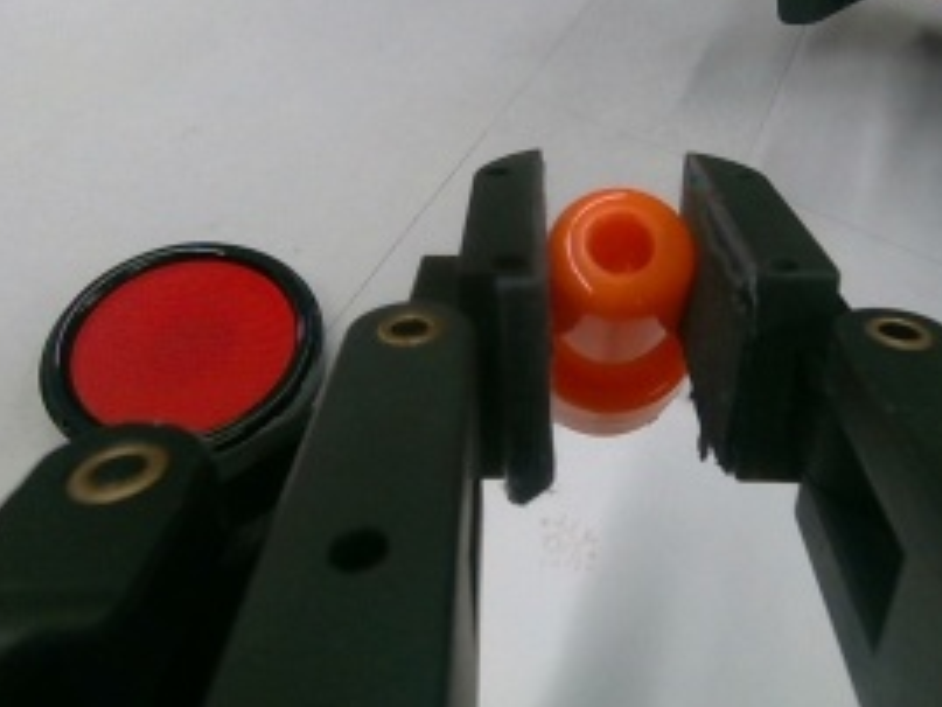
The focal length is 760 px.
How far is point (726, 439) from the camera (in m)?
0.09
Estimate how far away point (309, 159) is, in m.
0.26
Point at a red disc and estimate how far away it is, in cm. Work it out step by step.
Position in the image: (187, 337)
Edge pixels: (71, 346), (292, 346)
Size in pixels = 292 − 71 = 221 px
Physical size ≈ 5.5 cm
Depth = focal length × physical size ÷ size in pixels = 760 × 5.5 ÷ 221 = 18.9 cm
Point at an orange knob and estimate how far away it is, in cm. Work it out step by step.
Position in the image: (618, 236)
Edge pixels: (621, 190), (621, 432)
Size in pixels = 432 − 190 = 242 px
Physical size ≈ 3.5 cm
Depth = focal length × physical size ÷ size in pixels = 760 × 3.5 ÷ 242 = 11.0 cm
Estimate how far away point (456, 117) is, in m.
0.28
